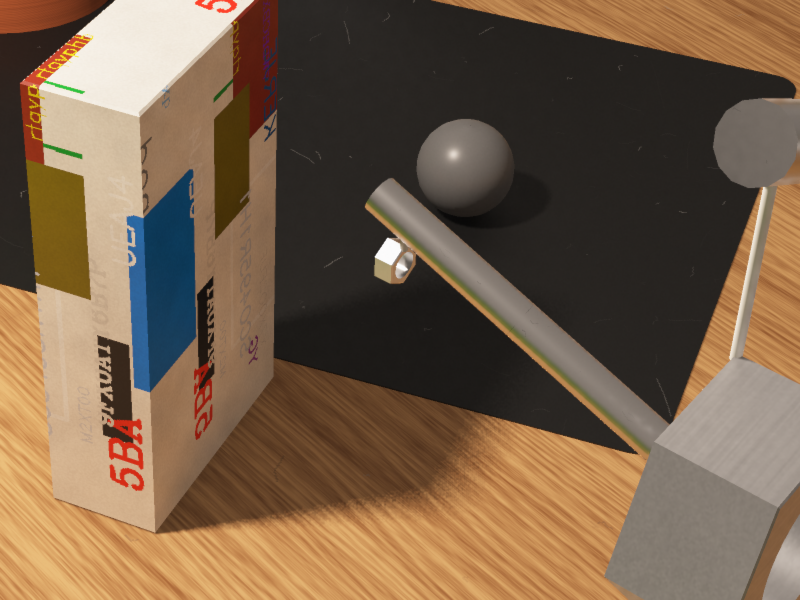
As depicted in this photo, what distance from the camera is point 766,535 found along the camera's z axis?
0.27 meters

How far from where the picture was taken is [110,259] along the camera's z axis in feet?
1.89

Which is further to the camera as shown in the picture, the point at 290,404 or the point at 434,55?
the point at 434,55

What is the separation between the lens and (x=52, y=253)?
0.58m

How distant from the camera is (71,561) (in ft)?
2.06

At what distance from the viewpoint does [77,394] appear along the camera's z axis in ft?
2.02

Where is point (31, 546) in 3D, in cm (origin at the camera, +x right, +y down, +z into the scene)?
(-12.1, 8.1, 63.2)

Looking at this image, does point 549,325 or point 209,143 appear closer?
point 549,325

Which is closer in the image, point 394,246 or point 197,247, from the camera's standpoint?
point 394,246

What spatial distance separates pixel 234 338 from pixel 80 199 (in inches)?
4.21

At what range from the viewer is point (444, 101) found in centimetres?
86.4

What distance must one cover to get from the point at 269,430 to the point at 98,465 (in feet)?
0.24

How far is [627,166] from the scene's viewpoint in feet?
2.72

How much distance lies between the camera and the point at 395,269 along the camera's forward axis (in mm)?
451

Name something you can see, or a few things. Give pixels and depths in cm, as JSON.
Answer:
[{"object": "box", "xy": [153, 243], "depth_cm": 57.3}]

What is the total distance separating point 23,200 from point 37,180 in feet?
0.73

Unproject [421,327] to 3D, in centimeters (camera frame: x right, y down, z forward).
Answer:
(0.8, 1.0, 73.3)

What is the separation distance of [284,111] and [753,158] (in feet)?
1.99
